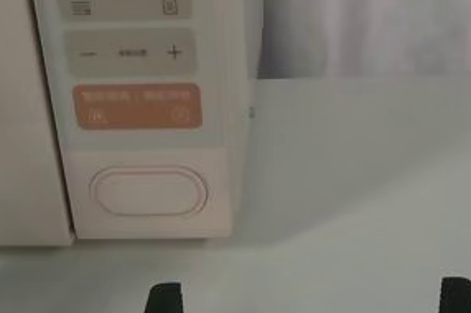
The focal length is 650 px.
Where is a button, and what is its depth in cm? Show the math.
Position in the image: (147, 188)
Endpoints: (93, 191), (206, 191)
Size in the image = 206 - 93 = 113 px
Real size ≈ 5.6 cm
Depth = focal length · real size / size in the image = 650 · 5.6 / 113 = 32.2 cm
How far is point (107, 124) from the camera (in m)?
0.30
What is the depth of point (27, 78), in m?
0.29
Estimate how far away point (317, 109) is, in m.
0.48
